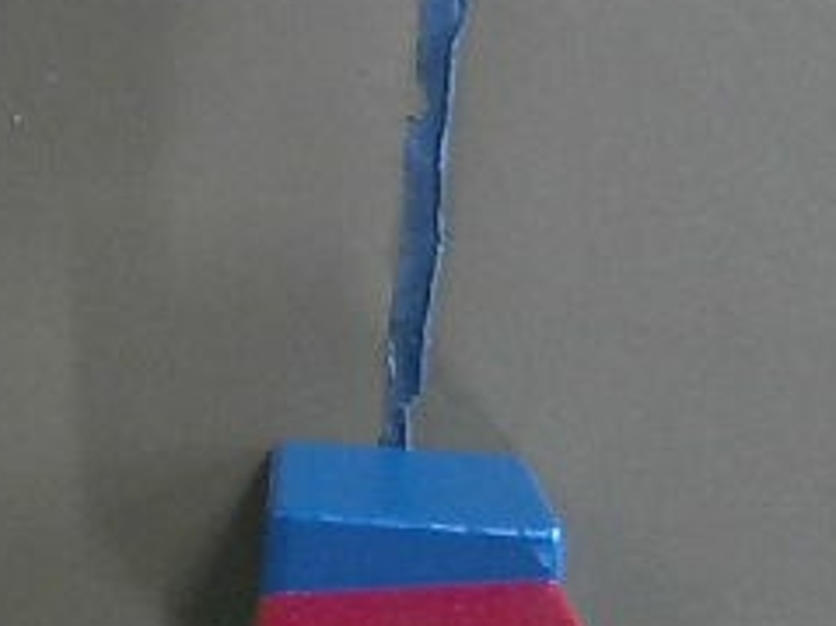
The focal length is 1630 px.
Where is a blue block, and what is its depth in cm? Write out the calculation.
Pixel: (362, 512)
Edges: (271, 517), (554, 517)
Size in pixels = 554 - 271 = 283 px
Actual size ≈ 5.0 cm
Depth = focal length · actual size / size in pixels = 1630 · 5.0 / 283 = 28.8 cm
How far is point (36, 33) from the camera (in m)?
0.317
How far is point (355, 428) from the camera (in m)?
0.321
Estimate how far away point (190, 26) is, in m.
0.317
